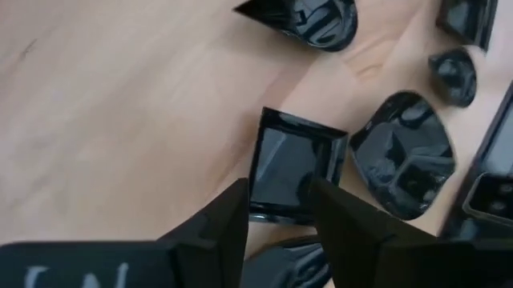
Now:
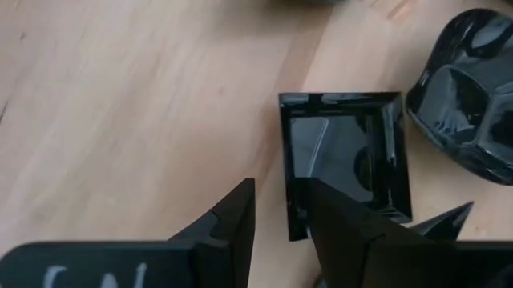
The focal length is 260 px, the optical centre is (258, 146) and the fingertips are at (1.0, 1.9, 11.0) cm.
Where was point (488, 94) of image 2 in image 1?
[406, 152]
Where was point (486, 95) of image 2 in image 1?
[404, 153]
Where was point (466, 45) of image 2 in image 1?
[399, 115]
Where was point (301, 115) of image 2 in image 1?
[275, 128]
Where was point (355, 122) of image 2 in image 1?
[311, 145]
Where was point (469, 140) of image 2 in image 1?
[384, 181]
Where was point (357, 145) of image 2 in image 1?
[307, 165]
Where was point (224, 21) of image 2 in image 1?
[234, 36]
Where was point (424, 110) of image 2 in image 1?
[360, 150]
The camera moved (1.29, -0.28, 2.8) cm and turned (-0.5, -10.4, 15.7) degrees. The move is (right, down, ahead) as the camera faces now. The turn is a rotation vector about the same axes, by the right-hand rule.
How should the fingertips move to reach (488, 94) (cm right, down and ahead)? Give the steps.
Match in image 1: (406, 152)
Lens distortion: small, but the shift is too small to rely on once the turn is undone
Estimated depth ≈ 12.8 cm
Right of the camera ≈ 11.5 cm
Down from the camera ≈ -2.6 cm
Offset = (right, down, depth) − fingertips = (11.5, -2.6, 12.8) − (1.0, 1.9, 11.0) = (10.5, -4.5, 1.8) cm
Between the fingers? no
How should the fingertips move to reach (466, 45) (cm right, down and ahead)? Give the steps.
Match in image 1: (399, 115)
Lens distortion: small, but the shift is too small to rely on once the turn is undone
Estimated depth ≈ 12.6 cm
Right of the camera ≈ 10.2 cm
Down from the camera ≈ -5.0 cm
Offset = (right, down, depth) − fingertips = (10.2, -5.0, 12.6) − (1.0, 1.9, 11.0) = (9.2, -6.9, 1.6) cm
Between the fingers? no
